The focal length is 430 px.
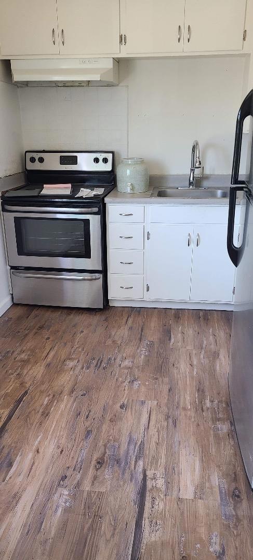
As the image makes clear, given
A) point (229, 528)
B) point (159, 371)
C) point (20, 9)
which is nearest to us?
point (229, 528)

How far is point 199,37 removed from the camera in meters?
2.80

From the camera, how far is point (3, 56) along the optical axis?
9.78ft

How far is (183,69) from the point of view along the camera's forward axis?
10.5ft

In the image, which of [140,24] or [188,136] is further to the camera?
[188,136]

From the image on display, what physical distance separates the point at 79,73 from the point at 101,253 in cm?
125

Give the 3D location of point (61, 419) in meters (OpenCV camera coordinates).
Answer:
(-0.31, 0.67, 2.04)

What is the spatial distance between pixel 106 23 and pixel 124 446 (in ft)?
8.63

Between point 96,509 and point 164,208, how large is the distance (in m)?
1.96

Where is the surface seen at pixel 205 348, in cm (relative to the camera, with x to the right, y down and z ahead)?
(50, 43, 267)

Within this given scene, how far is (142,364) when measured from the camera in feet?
8.21

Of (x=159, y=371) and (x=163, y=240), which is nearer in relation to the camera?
(x=159, y=371)

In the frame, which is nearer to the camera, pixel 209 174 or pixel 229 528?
pixel 229 528

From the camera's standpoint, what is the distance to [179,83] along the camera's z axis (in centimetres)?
323

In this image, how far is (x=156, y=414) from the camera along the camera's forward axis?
207cm

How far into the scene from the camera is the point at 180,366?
248 cm

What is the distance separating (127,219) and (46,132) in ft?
3.66

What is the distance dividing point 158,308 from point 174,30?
1.92m

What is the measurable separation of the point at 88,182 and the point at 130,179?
49 centimetres

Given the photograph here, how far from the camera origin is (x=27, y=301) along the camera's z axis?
3.29m

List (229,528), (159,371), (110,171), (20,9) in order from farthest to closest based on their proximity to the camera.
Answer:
1. (110,171)
2. (20,9)
3. (159,371)
4. (229,528)

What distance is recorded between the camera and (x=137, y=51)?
113 inches

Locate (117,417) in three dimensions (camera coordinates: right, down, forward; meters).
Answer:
(-0.04, 0.66, 2.05)
